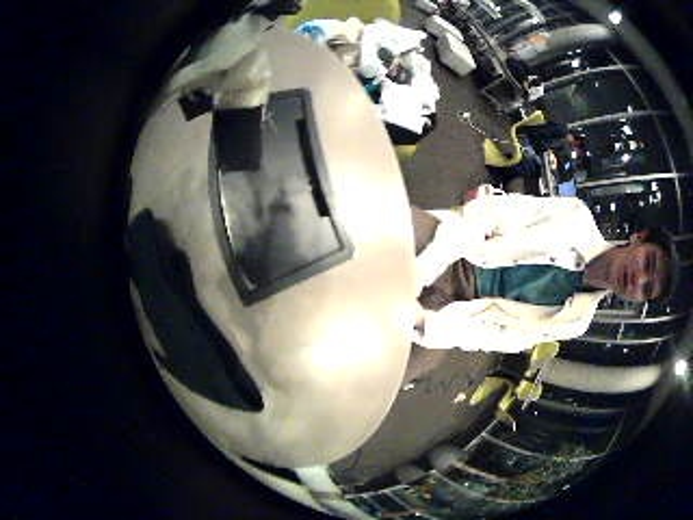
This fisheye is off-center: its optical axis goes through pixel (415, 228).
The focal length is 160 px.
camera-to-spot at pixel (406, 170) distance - 1108 millimeters.
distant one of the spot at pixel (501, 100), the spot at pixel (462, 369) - The spot at pixel (501, 100).
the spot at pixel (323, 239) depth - 155 millimeters.
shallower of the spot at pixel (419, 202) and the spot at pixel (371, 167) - The spot at pixel (371, 167).
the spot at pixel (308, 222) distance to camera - 147 millimeters.
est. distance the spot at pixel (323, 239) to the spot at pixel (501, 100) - 3375 millimeters.
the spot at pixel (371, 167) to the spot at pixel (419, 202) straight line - 967 millimeters.
